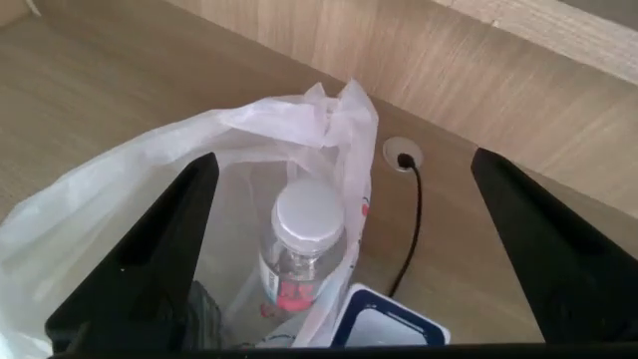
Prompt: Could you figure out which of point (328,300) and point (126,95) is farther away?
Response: point (126,95)

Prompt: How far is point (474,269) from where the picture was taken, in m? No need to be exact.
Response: 0.37 m

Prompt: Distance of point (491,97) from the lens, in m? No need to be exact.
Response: 0.41 m

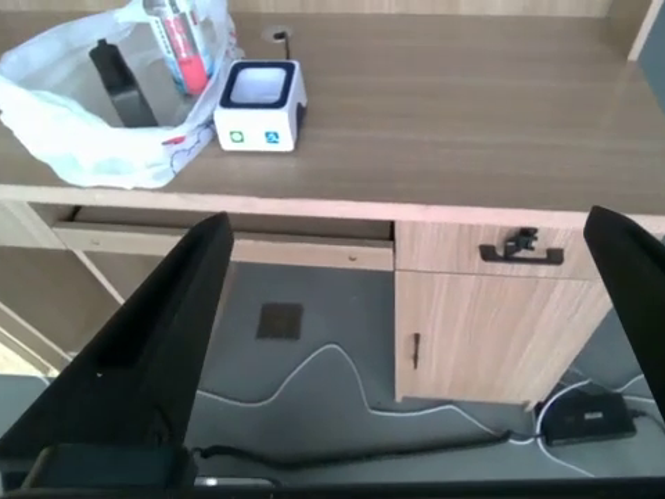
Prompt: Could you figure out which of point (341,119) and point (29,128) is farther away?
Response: point (341,119)

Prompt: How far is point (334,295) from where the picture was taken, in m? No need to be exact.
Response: 1.22 m

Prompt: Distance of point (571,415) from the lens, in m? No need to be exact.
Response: 1.02 m

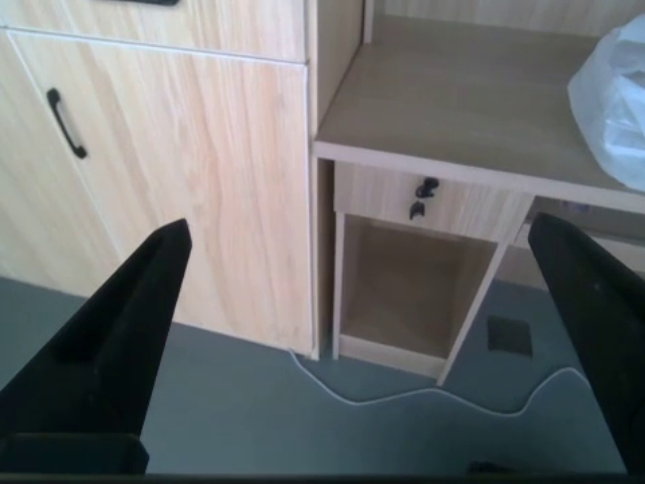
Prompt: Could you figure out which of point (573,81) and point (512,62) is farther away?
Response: point (512,62)

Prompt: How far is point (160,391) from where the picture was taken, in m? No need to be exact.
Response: 1.06 m

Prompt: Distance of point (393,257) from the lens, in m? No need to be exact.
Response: 1.20 m

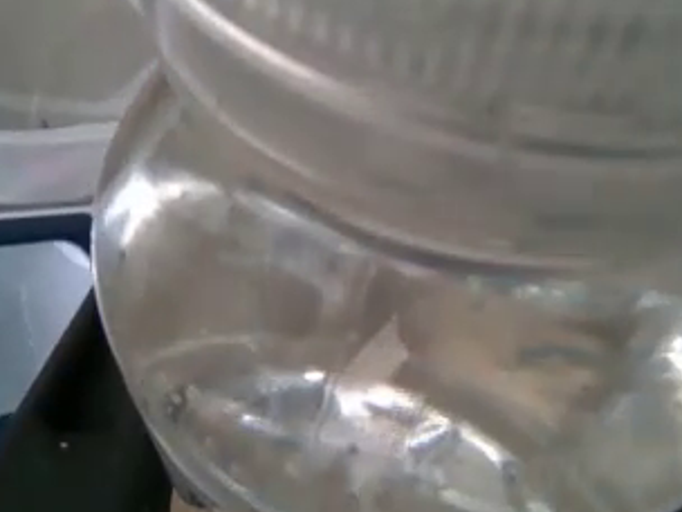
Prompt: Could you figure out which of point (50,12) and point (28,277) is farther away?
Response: point (50,12)

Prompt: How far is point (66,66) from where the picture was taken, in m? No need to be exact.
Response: 0.40 m

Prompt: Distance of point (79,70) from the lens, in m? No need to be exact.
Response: 0.40 m

